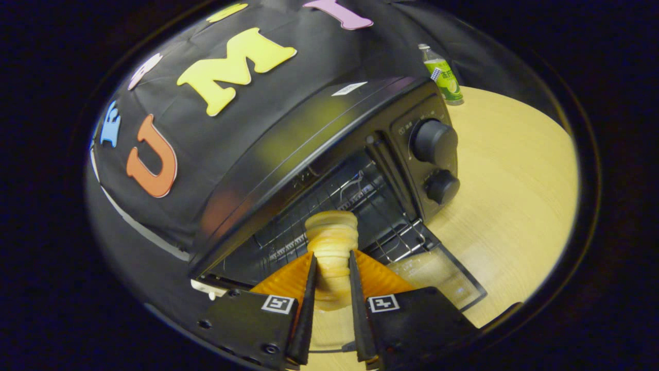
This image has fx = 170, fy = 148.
Tell me the distance from the camera to the toaster oven at x=329, y=139. Answer in centimetres. Number only.

8.2

Which is at less depth: the spot at pixel x=378, y=119 or the food at x=332, y=242?

spot at pixel x=378, y=119

How far from the camera would you say the spot at pixel x=400, y=159 is in centimetres? Number only.

10.4

Depth comparison between the spot at pixel x=445, y=264 and the spot at pixel x=362, y=146: which is farther?

spot at pixel x=445, y=264

Camera-wise, the spot at pixel x=451, y=86 or the spot at pixel x=267, y=287, which is closer?

spot at pixel x=267, y=287

I want to know how far the spot at pixel x=454, y=283 is from the camera. Answer in centimetres. Number only.

12.3

